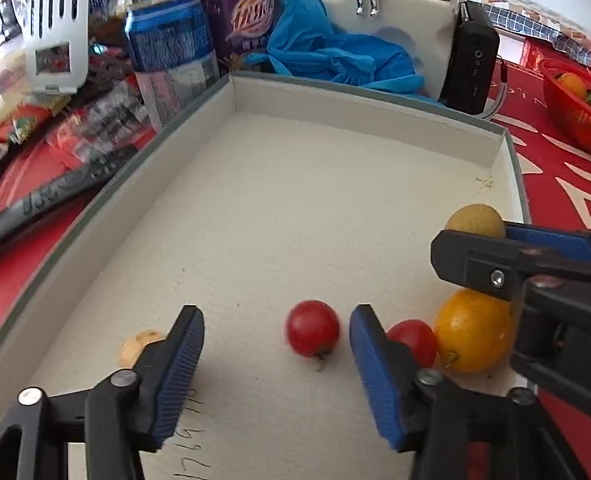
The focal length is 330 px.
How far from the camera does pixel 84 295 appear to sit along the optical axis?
0.490ft

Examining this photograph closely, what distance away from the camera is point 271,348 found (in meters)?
0.133

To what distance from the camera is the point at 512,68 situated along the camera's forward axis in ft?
1.163

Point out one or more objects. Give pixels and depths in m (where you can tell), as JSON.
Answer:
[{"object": "blue cloth", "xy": [338, 49], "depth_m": 0.224}, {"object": "shallow white tray", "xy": [507, 163], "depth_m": 0.171}, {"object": "remote", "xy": [51, 196], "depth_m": 0.184}, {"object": "round yellow-brown fruit", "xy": [474, 221], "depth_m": 0.114}, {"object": "red cherry tomato", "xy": [312, 328], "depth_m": 0.119}, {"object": "husked ground cherry", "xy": [138, 345]}]

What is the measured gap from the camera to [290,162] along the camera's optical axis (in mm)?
208

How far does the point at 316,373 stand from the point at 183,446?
0.061 m

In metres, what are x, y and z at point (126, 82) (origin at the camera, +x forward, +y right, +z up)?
(0.260, -0.158, 0.148)

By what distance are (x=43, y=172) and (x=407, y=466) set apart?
339 mm

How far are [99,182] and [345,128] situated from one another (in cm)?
17.8

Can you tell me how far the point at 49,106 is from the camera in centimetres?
27.1

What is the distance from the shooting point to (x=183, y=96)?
21.2 centimetres

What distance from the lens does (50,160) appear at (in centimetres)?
24.6

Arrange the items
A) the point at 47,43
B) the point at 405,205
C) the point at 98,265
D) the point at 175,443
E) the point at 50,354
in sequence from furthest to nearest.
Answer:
1. the point at 47,43
2. the point at 405,205
3. the point at 98,265
4. the point at 50,354
5. the point at 175,443

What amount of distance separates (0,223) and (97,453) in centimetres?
21.6

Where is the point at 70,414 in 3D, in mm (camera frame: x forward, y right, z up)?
(62, -56, -45)

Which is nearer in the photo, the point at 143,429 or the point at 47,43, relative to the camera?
the point at 143,429

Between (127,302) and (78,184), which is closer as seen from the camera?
(127,302)

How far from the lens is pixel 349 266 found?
0.159m
